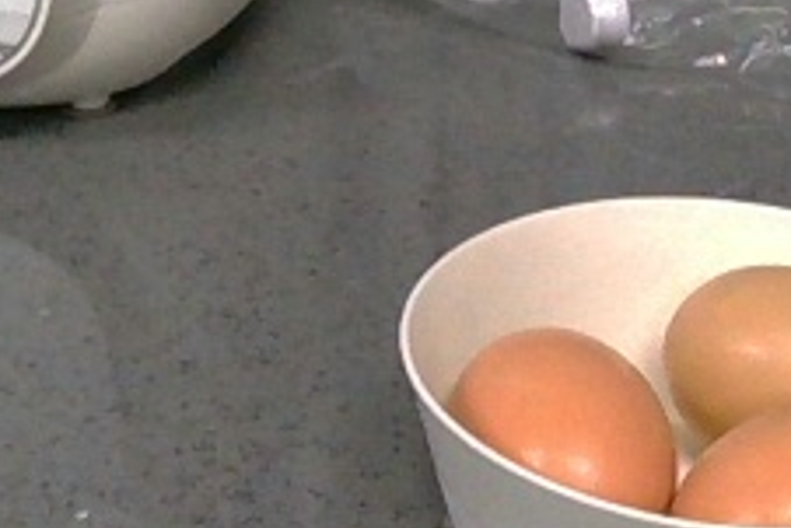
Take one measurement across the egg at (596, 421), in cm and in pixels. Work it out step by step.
Actual span ≈ 4.1 cm
Edge pixels: (475, 360), (672, 459)
Span in the image = √((672 − 475)² + (459 − 360)²) = 220 px
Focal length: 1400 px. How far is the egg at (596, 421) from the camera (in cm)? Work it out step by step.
Depth = focal length × actual span ÷ span in the image = 1400 × 4.1 ÷ 220 = 26.1 cm
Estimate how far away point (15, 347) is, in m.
0.34
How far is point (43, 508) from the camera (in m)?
0.29
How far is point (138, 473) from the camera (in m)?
0.30
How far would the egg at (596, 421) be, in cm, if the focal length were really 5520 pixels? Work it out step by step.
Depth = focal length × actual span ÷ span in the image = 5520 × 4.1 ÷ 220 = 102.9 cm
